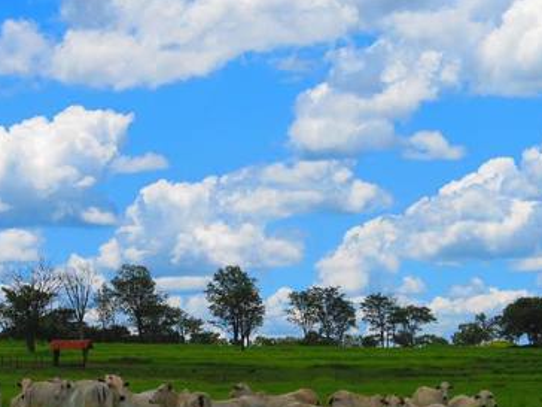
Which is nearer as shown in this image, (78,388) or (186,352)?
(78,388)

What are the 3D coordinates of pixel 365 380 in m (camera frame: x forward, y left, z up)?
(48.55, -4.15, -7.78)

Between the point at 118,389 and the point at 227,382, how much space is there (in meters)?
22.8

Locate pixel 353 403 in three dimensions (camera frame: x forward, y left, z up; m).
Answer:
(24.04, -1.80, -4.34)

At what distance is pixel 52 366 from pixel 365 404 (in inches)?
1376

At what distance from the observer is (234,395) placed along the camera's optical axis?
1009 inches

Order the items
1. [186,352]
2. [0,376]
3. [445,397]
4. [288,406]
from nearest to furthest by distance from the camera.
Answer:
1. [288,406]
2. [445,397]
3. [0,376]
4. [186,352]

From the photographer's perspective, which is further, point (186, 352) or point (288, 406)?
point (186, 352)

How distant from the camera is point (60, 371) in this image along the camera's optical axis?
168 feet

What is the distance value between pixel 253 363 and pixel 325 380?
1615cm

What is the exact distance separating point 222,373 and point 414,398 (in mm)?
26262

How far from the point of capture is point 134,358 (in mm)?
64045

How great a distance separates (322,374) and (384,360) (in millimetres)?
16181

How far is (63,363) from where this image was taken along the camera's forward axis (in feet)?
196

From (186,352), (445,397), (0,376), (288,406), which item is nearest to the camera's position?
(288,406)

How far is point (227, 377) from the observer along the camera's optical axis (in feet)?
161

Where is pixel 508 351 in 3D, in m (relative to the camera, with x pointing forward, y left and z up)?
(79.41, -16.94, -10.54)

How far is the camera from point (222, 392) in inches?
1533

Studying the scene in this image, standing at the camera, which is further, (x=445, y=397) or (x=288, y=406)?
(x=445, y=397)

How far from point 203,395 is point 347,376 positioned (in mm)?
31691

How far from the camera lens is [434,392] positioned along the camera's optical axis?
2691 cm

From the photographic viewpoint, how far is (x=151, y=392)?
78.9 ft

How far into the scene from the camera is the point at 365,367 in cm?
6002
